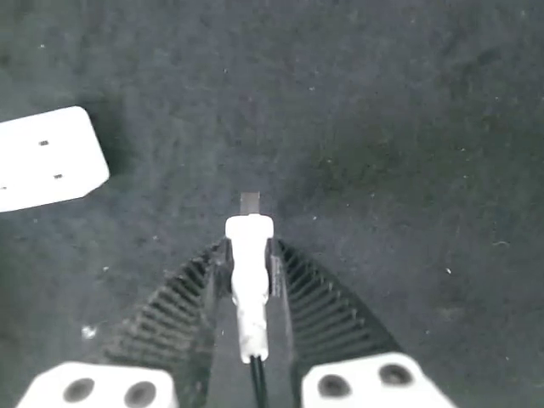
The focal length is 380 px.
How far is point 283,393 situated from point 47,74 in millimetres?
170

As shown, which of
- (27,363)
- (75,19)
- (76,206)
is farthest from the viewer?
(27,363)

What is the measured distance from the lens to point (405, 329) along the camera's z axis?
0.17 meters

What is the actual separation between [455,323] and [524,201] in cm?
6.0

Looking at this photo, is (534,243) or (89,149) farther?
(534,243)

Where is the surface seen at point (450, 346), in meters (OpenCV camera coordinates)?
(0.082, 0.067, 0.175)

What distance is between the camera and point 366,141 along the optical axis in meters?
0.14

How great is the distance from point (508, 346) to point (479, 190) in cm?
7.8

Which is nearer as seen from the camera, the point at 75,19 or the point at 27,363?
the point at 75,19

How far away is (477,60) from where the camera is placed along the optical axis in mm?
135

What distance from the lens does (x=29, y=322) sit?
0.17 metres

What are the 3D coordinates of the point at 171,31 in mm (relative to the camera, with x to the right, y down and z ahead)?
(-33, -58, 133)

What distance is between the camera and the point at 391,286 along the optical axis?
0.541 feet

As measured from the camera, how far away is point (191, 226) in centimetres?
15.7

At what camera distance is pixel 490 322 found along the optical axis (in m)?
0.17

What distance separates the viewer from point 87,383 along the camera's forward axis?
76 millimetres

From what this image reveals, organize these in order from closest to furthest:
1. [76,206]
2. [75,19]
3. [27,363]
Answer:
[75,19]
[76,206]
[27,363]

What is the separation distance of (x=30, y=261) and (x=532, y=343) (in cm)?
22.3

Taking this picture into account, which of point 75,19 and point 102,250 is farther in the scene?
point 102,250

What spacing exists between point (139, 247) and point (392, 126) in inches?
4.38

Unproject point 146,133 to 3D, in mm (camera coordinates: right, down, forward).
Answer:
(-45, -24, 145)

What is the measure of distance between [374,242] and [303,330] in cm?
7.9

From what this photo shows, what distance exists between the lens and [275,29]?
0.13 m
